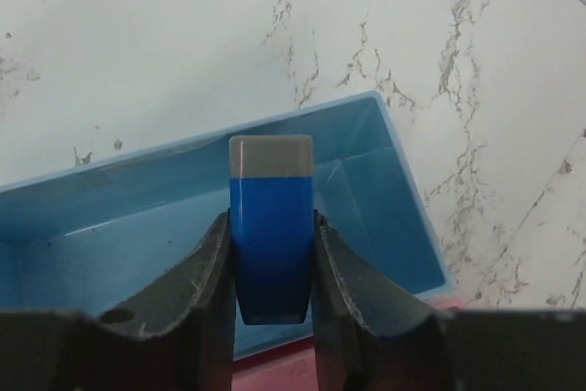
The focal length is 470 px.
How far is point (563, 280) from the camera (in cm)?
23.7
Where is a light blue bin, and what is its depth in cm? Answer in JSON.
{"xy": [82, 236], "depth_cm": 21.8}
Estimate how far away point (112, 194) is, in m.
0.19
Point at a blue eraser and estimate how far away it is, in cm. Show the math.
Location: (271, 166)
Endpoints: (272, 136), (272, 323)
Apparent size = 323 - 136 = 187 px
True size: about 5.1 cm
Distance = focal length * true size / apparent size = 470 * 5.1 / 187 = 12.8 cm
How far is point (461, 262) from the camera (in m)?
0.23
